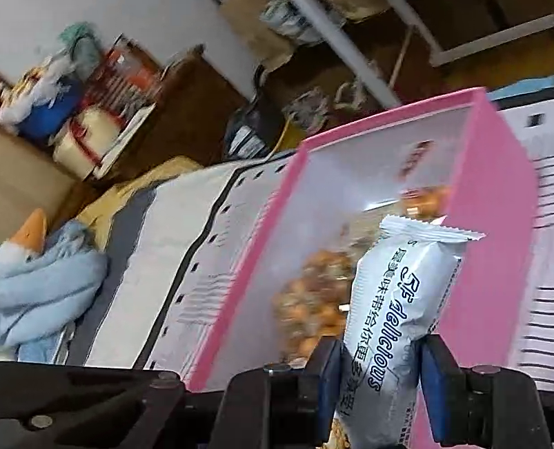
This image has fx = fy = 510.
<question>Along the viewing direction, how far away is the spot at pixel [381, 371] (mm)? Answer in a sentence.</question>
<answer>From the viewpoint of this photo, the spot at pixel [381, 371] is 130 mm away.</answer>
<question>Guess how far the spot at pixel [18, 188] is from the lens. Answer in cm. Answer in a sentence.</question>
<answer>The camera is separated from the spot at pixel [18, 188] by 126.5 cm.</answer>
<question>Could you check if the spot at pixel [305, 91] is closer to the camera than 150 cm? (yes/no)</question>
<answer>no</answer>
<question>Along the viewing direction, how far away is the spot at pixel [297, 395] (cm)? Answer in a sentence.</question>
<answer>The estimated depth of the spot at pixel [297, 395] from the camera is 10.1 cm.</answer>
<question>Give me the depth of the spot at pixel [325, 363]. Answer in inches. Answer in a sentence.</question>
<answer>From the lens, the spot at pixel [325, 363] is about 4.8 in away.</answer>
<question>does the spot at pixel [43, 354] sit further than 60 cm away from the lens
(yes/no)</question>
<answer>yes</answer>
